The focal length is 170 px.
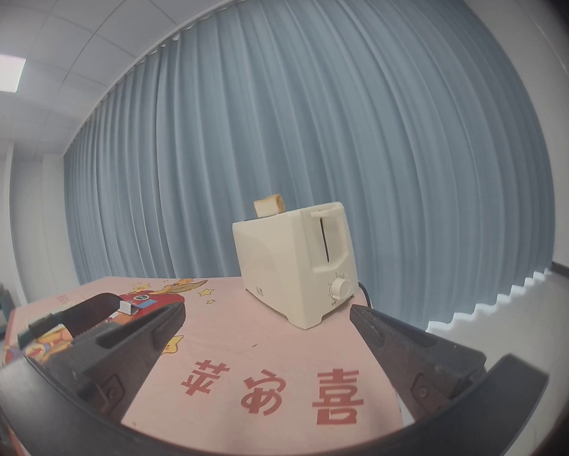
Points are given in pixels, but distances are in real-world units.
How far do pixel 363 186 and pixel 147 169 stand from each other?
5.004ft

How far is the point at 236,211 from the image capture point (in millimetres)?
985

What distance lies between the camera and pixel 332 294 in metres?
0.235

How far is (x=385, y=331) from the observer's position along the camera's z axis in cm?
7.2

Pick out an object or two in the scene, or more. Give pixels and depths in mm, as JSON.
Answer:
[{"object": "cream toaster", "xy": [295, 265], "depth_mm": 213}]

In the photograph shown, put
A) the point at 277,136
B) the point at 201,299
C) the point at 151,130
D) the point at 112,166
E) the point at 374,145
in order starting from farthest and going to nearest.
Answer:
the point at 112,166, the point at 151,130, the point at 277,136, the point at 374,145, the point at 201,299

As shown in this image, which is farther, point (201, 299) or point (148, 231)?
point (148, 231)

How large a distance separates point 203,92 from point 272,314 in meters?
1.372

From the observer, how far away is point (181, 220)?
3.638 ft

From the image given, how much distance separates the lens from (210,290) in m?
0.410

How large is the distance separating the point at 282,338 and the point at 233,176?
2.993 feet

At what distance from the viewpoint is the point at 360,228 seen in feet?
2.849

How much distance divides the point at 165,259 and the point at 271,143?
3.632 feet

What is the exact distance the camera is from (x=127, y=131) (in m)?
1.117

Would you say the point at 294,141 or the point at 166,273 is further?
the point at 166,273

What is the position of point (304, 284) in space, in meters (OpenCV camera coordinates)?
(0.025, 0.071, 0.216)

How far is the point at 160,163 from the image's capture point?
103.9cm

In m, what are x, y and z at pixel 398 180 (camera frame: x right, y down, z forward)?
(0.588, -0.235, 0.799)
